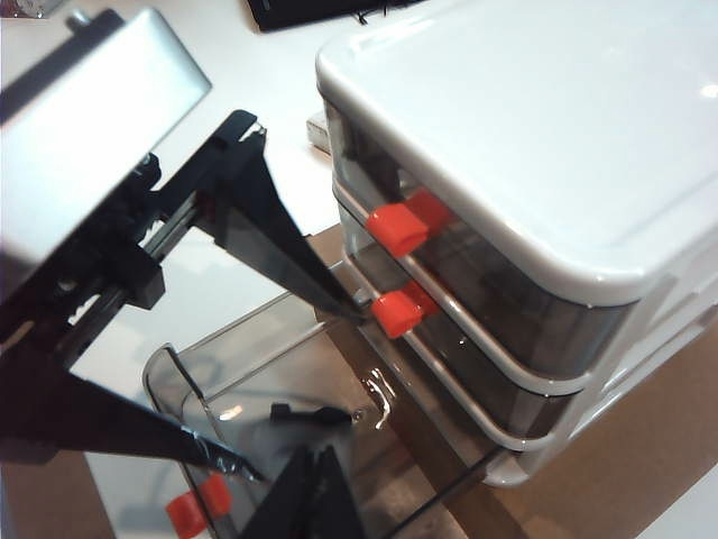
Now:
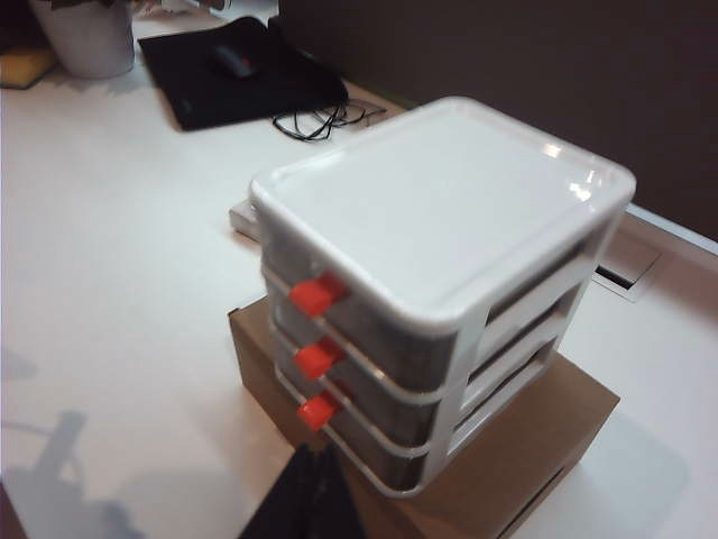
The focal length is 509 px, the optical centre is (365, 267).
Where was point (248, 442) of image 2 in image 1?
[319, 385]
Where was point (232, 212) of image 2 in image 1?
[310, 124]
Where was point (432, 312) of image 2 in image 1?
[601, 264]
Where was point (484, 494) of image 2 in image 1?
[611, 493]
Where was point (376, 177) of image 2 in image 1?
[502, 52]
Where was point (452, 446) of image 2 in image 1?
[576, 429]
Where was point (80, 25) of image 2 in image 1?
out of view
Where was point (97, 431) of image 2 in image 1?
hidden
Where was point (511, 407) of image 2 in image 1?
[652, 381]
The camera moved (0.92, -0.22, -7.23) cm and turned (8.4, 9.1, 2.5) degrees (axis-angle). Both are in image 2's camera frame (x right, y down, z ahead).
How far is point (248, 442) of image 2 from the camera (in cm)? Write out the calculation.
In image 1: (319, 385)
Lens distortion: small
Without the rotation = (319, 385) rotated by (-8.4, -9.1, -2.5) degrees = (239, 476)
Disparity in y = 476 - 442 = 34 px
Pixels from centre = 476 - 267 = 209 px
Depth = (focal length × move down - pixels from centre × move ahead) / disparity = (509 × (-0.22) - 209 × (-7.23)) / 34 = (-111.98 - (-1511.07)) / 34 = 1399.09 / 34 = 41.1 cm
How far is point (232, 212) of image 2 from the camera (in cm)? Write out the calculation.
In image 1: (310, 124)
Lens distortion: small
Without the rotation = (310, 124) rotated by (-8.4, -9.1, -2.5) degrees = (224, 203)
Disparity in y = 203 - 212 = -9 px, too small to triangulate
Depth ≈ 57.8 cm
